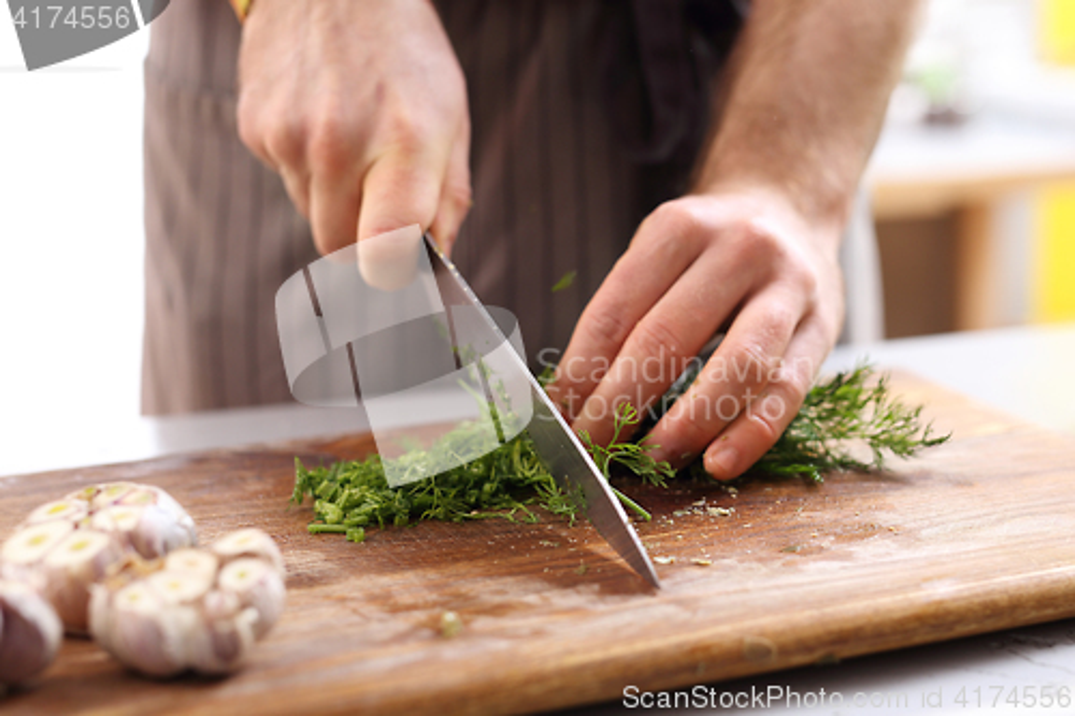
I'd like the distance from the camera to the kitchen knife. Answer: ~58.6 centimetres
